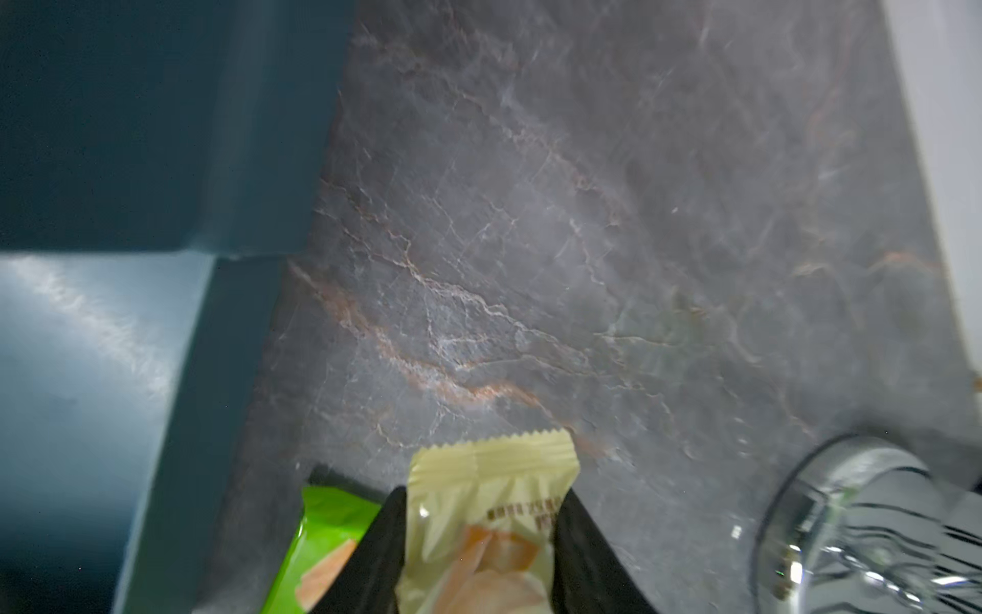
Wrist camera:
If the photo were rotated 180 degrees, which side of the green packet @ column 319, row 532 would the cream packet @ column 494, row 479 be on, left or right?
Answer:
Left
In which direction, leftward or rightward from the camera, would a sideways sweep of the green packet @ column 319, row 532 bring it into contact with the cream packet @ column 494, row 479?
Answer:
Rightward
